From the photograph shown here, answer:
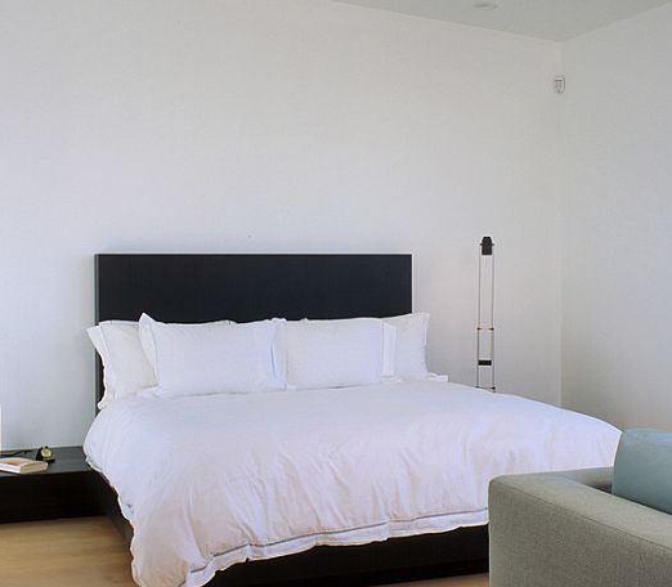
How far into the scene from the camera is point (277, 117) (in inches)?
224

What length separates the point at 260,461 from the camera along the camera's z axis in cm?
344

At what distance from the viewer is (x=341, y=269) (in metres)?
5.70

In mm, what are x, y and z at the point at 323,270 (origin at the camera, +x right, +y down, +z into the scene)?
(-69, -128, 5660)

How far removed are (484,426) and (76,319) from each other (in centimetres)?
246

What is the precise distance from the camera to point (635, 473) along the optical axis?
2100 mm

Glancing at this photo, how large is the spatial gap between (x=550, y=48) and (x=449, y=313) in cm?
188

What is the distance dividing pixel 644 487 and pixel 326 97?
4.11 metres

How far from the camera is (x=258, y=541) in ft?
11.1

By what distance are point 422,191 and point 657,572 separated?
4.49 metres

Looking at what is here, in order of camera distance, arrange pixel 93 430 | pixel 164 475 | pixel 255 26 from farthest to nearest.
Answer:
pixel 255 26, pixel 93 430, pixel 164 475

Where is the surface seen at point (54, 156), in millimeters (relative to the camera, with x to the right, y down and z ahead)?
(-1469, -715, 5215)

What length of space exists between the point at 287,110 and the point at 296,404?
7.04ft

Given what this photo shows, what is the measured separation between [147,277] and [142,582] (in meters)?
2.25

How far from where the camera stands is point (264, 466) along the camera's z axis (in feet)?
11.3

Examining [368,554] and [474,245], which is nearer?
[368,554]

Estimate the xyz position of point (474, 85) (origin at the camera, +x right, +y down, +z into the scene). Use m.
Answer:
(0.87, -1.30, 6.18)

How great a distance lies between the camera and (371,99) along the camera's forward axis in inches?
233

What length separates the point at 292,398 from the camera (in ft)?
14.5

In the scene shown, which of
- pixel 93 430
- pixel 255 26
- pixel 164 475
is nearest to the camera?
pixel 164 475

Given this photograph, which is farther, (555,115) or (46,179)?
(555,115)

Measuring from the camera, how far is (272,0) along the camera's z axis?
18.5 ft

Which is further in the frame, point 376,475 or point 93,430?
point 93,430
